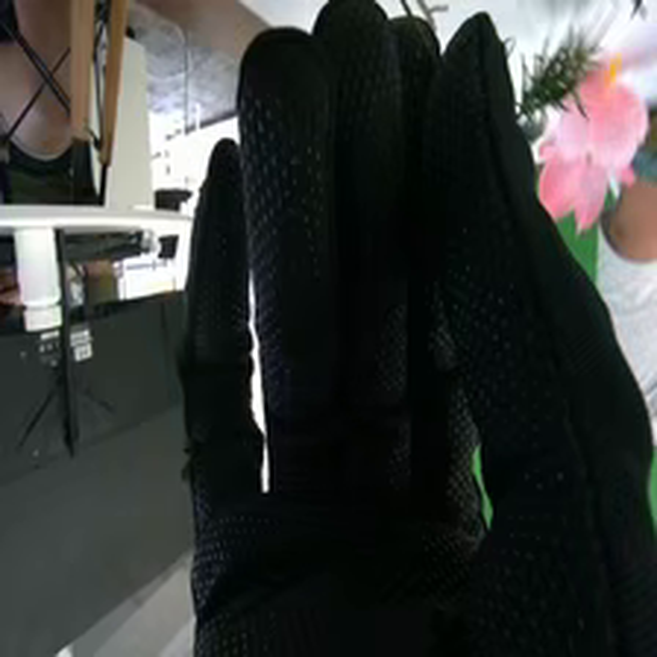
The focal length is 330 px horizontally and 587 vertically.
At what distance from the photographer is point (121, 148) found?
163.2cm

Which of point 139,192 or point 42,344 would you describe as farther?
point 139,192

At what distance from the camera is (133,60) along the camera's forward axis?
1669 mm

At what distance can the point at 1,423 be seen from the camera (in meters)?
0.55

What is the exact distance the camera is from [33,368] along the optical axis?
1.884 ft

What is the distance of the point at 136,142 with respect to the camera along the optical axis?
5.584 feet

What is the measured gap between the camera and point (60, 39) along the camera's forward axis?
71.5 centimetres

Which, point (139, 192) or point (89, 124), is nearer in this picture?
point (89, 124)

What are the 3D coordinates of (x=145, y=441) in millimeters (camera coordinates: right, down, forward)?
(-396, 138, 699)

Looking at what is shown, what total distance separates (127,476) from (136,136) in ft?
4.55

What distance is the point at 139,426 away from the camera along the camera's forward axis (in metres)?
0.69

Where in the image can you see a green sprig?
(555, 71)

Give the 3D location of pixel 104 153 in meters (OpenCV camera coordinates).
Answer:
(-0.537, -0.228, 0.774)

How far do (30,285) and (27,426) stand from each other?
16.0 cm

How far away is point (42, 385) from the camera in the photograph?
0.58m

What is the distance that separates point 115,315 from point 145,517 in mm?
247

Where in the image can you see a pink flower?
(593, 139)

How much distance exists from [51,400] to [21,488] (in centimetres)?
9.0

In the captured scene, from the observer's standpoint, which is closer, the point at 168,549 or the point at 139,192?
the point at 168,549
